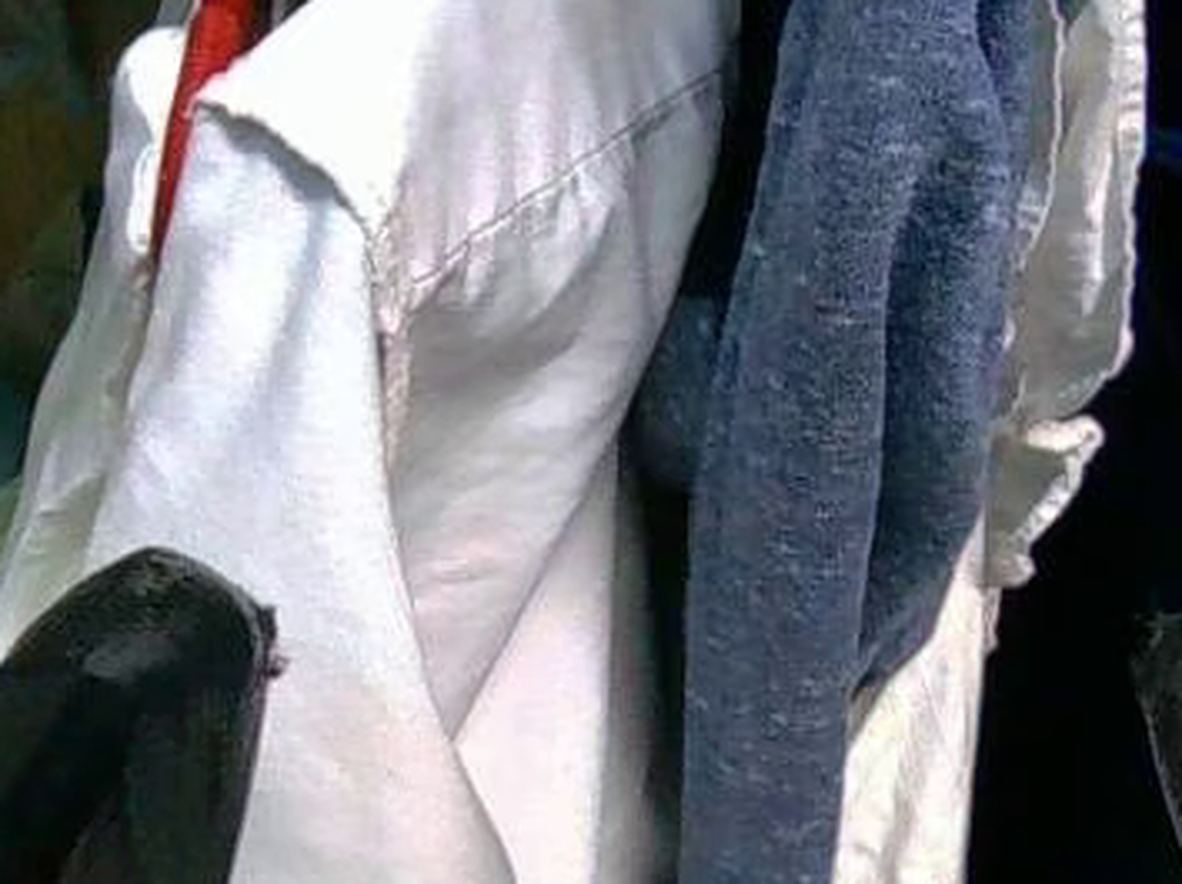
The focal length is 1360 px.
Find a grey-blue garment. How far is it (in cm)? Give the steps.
Position in the image: (836, 411)
Edges: (693, 484), (970, 529)
Span in pixels = sqrt((970 - 693)**2 + (529 - 484)**2) = 281 px
Physical span ~ 3.8 cm
Distance from the camera = focal length * physical span / span in pixels = 1360 * 3.8 / 281 = 18.4 cm
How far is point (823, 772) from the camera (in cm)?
20.6
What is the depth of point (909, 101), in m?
0.150
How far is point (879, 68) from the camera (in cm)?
15.1
